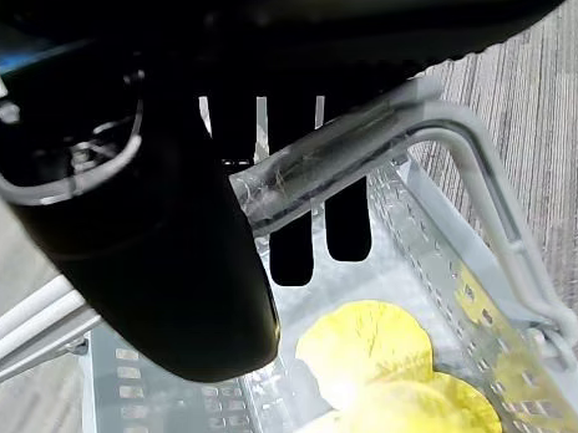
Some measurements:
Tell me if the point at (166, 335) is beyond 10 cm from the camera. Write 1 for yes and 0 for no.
0
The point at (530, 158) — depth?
68.7 cm
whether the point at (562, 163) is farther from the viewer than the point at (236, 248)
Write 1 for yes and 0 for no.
1
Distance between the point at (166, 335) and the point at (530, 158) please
76.7 cm
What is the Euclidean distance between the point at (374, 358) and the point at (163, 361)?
26.2 cm
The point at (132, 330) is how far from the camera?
7.0 cm
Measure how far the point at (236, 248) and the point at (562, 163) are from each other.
75.4 cm
